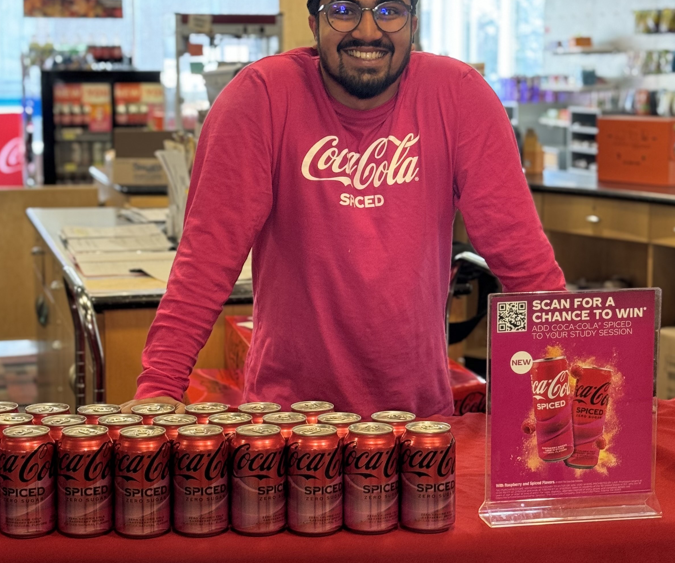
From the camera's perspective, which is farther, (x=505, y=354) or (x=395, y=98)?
(x=395, y=98)

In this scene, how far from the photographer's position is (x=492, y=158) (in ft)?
6.76

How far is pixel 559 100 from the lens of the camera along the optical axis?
11.9 metres

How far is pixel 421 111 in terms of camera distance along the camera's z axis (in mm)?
2039

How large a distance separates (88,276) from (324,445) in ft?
7.71

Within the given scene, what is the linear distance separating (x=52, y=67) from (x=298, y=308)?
7.83 m

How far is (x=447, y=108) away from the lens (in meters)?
2.05

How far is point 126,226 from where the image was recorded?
484 cm

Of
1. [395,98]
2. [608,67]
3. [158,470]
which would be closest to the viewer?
[158,470]

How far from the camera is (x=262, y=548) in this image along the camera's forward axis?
4.75 feet

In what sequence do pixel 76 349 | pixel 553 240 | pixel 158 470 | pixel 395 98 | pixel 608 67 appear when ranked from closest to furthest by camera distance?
pixel 158 470, pixel 395 98, pixel 76 349, pixel 553 240, pixel 608 67

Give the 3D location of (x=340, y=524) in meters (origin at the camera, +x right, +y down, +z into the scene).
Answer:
(0.00, 0.33, 1.49)

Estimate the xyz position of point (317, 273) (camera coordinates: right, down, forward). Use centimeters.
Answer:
(-4, -1, 202)

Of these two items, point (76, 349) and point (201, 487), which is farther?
point (76, 349)

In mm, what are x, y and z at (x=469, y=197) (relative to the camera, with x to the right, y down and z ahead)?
(247, -157, 2064)

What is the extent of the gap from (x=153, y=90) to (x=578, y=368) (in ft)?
26.8

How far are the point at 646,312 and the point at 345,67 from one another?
71 cm

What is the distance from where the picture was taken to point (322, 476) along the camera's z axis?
145cm

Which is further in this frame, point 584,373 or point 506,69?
point 506,69

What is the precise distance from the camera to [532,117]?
39.7ft

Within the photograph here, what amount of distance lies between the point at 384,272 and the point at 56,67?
7922 millimetres

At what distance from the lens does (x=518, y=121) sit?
11651 mm

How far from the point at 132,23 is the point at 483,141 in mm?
15188
